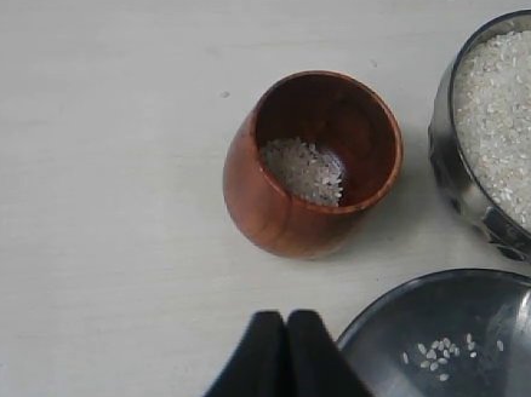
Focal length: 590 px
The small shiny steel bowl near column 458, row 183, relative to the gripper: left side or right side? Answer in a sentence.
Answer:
To center on the small shiny steel bowl near column 458, row 183, the arm must translate right.
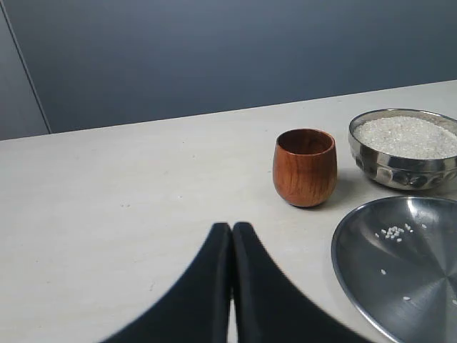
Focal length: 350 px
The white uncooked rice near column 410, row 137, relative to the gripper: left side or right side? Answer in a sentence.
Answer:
To center on the white uncooked rice near column 410, row 137, the arm must translate right.
